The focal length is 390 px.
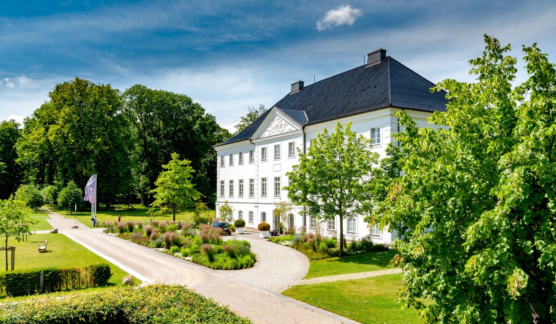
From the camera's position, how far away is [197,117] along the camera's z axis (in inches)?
2564

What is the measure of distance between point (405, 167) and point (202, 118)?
199 ft

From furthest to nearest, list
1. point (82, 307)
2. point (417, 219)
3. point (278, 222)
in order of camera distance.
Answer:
1. point (278, 222)
2. point (82, 307)
3. point (417, 219)

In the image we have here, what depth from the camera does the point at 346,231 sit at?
1102 inches

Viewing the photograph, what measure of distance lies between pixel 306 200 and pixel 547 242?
17873 millimetres

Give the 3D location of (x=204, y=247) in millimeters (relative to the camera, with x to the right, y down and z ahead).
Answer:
(-4014, 4667, 21391)

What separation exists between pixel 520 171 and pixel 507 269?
1.29 metres

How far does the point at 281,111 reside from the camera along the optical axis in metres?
33.8

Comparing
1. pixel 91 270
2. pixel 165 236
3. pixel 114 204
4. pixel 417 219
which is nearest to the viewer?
pixel 417 219

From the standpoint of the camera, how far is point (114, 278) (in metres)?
17.1

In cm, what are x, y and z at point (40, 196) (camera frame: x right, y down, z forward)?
(-3348, 488, 5531)

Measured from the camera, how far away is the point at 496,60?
282 inches

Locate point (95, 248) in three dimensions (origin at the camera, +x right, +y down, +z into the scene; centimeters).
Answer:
(-1211, 569, 2595)

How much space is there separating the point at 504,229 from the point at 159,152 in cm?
6161

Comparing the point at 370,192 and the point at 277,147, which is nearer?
the point at 370,192

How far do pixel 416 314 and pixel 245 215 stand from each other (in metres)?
29.0

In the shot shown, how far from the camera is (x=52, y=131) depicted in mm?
53219

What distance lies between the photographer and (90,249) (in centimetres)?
2502

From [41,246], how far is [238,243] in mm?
12544

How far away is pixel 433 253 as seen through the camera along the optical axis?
20.3ft

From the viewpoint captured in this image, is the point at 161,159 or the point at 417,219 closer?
the point at 417,219

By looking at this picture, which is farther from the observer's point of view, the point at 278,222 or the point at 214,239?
the point at 278,222

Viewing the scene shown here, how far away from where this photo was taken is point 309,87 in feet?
128
